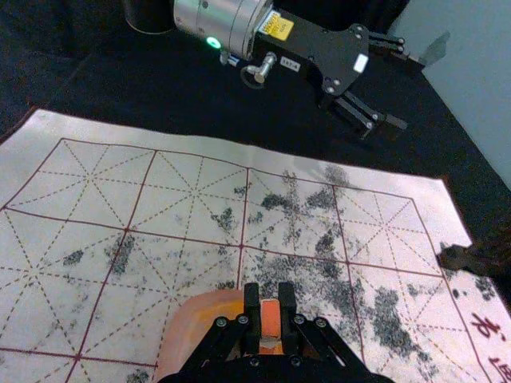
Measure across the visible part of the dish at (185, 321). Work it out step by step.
Real span: about 6.7 cm
Opposite edges: (157, 358), (232, 289)
Span in the image = sqrt((232 - 157)^2 + (358 - 289)^2) = 102 px
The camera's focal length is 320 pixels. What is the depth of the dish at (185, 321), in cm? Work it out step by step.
Distance from the camera = focal length * real span / span in the image = 320 * 6.7 / 102 = 21.0 cm
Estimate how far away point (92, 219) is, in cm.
26.7
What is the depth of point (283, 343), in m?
0.14
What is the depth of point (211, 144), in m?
0.36
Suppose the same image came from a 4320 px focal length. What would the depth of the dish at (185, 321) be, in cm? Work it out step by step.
Distance from the camera = focal length * real span / span in the image = 4320 * 6.7 / 102 = 283.8 cm
